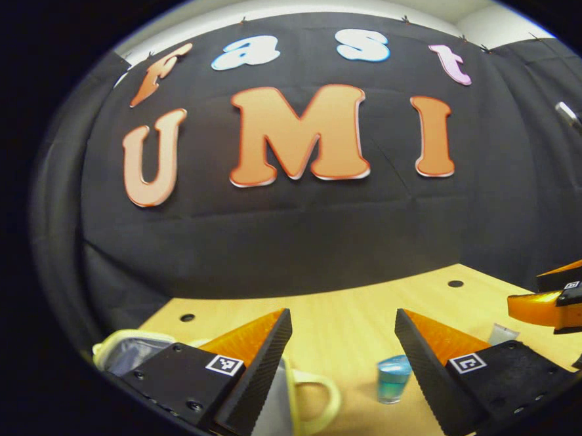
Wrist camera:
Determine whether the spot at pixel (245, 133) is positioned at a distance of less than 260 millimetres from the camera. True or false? False
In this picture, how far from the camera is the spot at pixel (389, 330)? It's roughly 36.0 centimetres from the lens.
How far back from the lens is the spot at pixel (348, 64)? Looks like 46.2 centimetres.
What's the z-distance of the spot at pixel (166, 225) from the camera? Somewhere near 59.3 centimetres.
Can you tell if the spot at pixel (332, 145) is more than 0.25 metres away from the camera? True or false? True
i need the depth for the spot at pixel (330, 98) Roughly 48.3 centimetres from the viewpoint.
